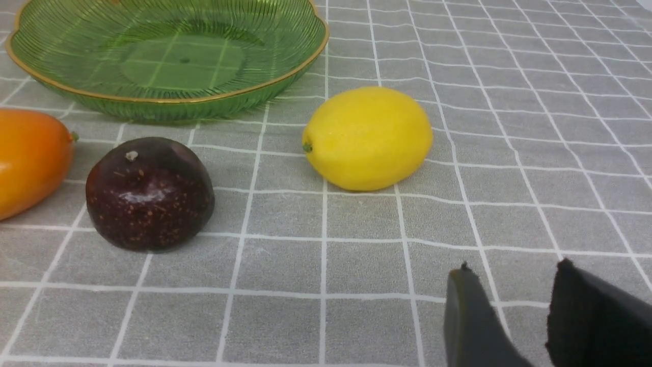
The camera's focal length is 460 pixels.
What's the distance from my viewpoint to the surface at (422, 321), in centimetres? 24.7 cm
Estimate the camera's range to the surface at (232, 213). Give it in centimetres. 29.1 cm
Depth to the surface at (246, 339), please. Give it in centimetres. 23.1 cm
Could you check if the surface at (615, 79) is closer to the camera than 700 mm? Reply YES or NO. YES
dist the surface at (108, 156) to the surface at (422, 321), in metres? 0.190 m
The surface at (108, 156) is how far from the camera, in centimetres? 25.0 cm
